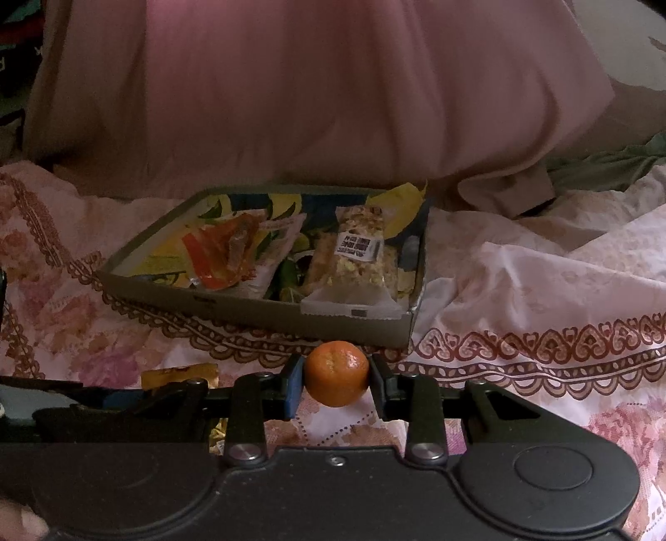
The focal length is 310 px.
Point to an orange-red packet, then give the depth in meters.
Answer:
[221,254], 0.256 meters

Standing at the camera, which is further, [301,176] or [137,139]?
[137,139]

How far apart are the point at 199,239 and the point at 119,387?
147mm

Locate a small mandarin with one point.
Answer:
[337,366]

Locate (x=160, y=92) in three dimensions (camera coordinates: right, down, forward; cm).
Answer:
(-36.9, -41.2, 48.1)

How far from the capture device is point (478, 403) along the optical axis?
0.241 ft

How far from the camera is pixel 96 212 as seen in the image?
0.457m

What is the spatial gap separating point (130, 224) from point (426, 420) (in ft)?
1.733

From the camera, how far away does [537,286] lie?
0.202 m

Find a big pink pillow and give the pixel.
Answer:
[291,83]

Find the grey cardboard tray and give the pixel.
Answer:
(250,304)

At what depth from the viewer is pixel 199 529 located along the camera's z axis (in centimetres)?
3.3

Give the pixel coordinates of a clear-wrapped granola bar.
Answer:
(358, 258)

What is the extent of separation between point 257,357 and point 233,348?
0.024 metres

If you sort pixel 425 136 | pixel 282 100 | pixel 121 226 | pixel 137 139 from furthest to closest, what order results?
pixel 137 139, pixel 282 100, pixel 121 226, pixel 425 136

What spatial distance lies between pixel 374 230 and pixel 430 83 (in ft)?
0.848

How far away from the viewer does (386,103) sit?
1.205 ft

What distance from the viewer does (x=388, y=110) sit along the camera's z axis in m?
0.373

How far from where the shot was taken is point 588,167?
0.383 meters

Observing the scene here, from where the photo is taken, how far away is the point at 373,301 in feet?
0.602

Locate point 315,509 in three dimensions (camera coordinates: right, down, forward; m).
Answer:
(-0.003, 0.036, 0.041)

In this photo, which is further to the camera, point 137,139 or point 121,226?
point 137,139
